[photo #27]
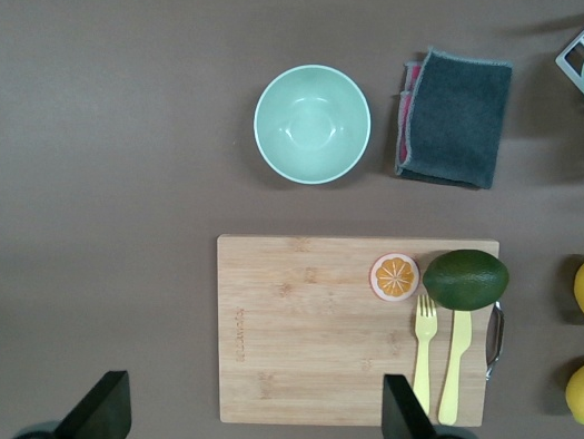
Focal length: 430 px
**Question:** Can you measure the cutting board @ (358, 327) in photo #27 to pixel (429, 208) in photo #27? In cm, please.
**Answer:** Around 16.4 cm

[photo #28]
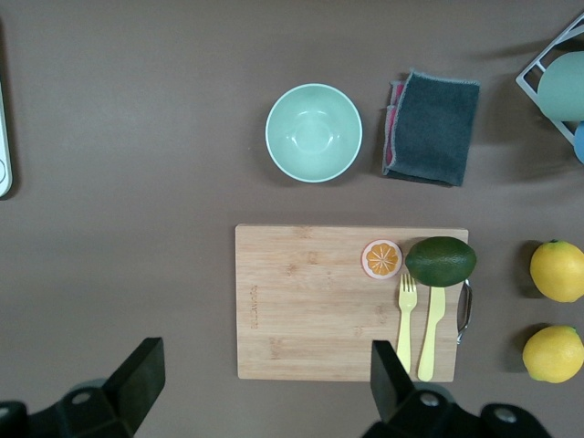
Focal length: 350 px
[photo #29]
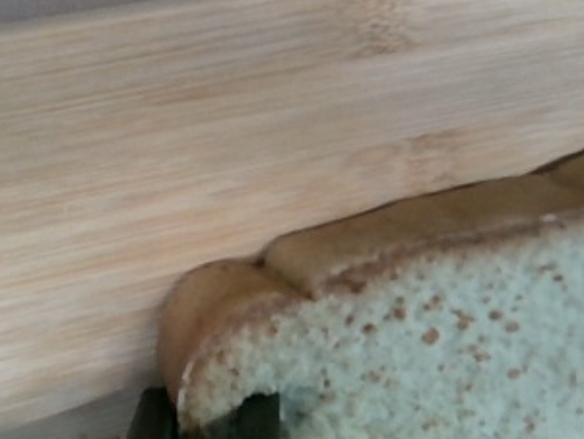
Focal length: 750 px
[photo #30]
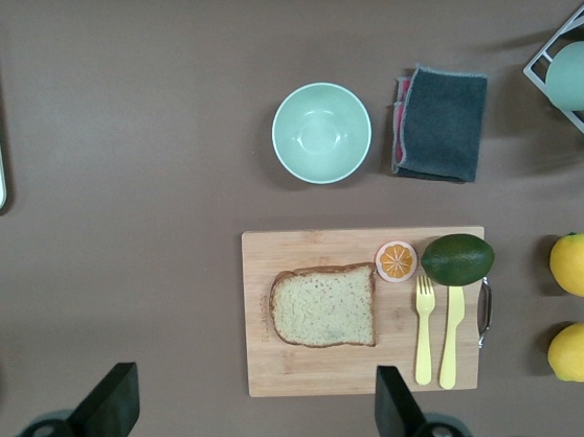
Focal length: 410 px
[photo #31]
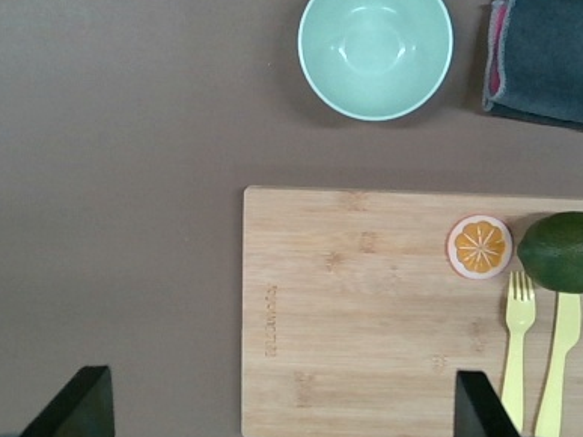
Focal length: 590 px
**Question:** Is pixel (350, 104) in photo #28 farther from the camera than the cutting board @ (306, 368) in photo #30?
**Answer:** Nope

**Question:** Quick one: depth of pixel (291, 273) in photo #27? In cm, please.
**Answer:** Around 50.8 cm

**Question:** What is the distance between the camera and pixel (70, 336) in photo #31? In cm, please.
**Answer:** Around 57.1 cm

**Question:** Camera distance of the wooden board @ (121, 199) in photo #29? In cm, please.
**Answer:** Around 15.0 cm

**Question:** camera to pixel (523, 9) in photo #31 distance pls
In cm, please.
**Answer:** Around 45.8 cm

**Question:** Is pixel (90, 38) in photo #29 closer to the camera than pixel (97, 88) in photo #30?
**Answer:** Yep

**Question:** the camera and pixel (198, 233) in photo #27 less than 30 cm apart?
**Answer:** Nope

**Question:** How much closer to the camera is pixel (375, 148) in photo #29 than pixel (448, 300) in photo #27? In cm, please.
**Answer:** 29.6 cm

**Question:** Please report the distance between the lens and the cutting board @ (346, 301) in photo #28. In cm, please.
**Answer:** Around 51.4 cm

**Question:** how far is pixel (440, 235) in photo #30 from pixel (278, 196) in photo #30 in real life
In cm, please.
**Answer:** Around 22.7 cm

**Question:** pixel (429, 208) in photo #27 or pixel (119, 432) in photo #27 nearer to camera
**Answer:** Pixel (119, 432) in photo #27

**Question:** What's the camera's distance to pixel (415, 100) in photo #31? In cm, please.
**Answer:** Around 45.2 cm

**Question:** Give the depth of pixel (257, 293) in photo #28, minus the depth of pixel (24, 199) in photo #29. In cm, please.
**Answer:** 37.1 cm

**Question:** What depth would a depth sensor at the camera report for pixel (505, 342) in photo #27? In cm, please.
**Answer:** Around 52.8 cm

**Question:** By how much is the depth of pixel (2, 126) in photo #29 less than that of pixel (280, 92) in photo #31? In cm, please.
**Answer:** 36.8 cm

